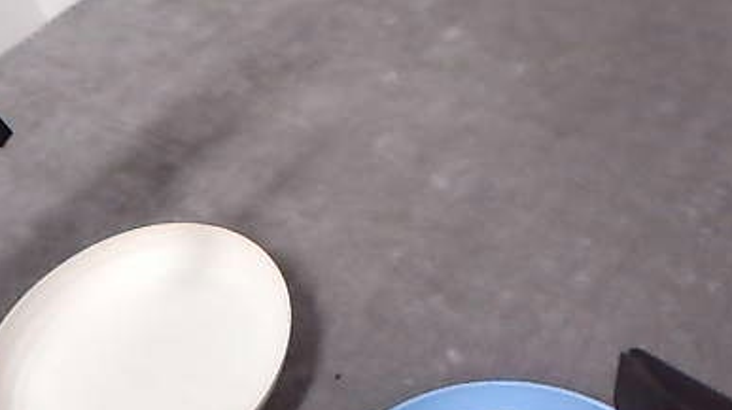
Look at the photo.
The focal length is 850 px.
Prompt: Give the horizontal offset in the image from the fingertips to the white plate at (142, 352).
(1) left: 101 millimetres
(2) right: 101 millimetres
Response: 1

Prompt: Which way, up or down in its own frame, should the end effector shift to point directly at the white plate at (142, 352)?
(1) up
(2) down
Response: 2

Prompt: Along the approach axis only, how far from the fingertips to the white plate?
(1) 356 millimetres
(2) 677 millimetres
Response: 1

